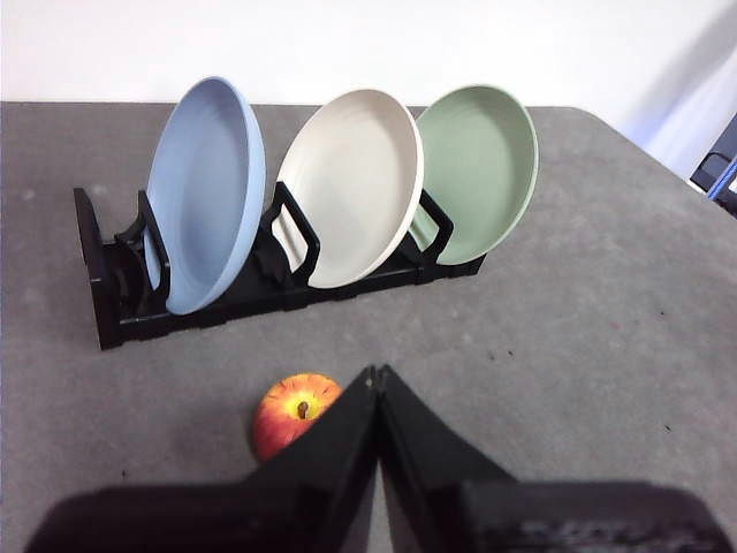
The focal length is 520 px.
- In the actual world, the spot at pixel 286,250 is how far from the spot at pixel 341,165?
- 107 mm
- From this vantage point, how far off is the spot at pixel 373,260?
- 467 mm
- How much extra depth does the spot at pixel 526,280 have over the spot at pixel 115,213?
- 87 mm
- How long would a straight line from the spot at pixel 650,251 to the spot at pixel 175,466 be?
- 679 mm
